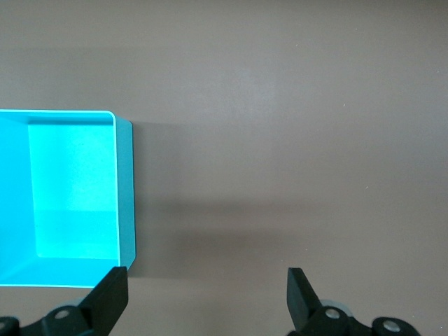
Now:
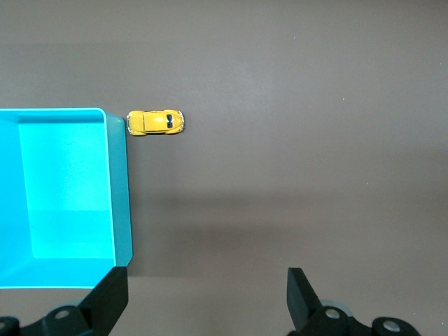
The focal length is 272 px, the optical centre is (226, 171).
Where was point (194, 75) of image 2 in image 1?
[200, 80]
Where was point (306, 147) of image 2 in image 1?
[308, 151]
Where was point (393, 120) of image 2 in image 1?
[392, 126]
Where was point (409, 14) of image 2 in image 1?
[406, 25]
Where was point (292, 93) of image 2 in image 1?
[294, 99]
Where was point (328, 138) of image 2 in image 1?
[329, 142]
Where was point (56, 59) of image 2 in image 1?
[66, 64]
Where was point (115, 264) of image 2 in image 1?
[119, 264]
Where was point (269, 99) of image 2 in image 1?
[272, 104]
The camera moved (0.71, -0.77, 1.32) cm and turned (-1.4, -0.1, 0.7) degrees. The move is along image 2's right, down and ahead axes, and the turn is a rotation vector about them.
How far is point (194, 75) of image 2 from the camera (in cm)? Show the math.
In image 1: (200, 80)
Lens distortion: small
With the camera's turn undone = (200, 80) rotated by (1.4, 0.1, -0.7) degrees = (199, 73)
Disparity in x = 199 − 194 = 5 px, too small to triangulate
Estimated depth ≈ 53.0 cm
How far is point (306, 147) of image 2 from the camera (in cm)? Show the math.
In image 1: (308, 151)
Lens distortion: small
With the camera's turn undone = (308, 151) rotated by (1.4, 0.1, -0.7) degrees = (308, 143)
Disparity in y = 143 − 147 = -4 px, too small to triangulate
Estimated depth ≈ 54.3 cm
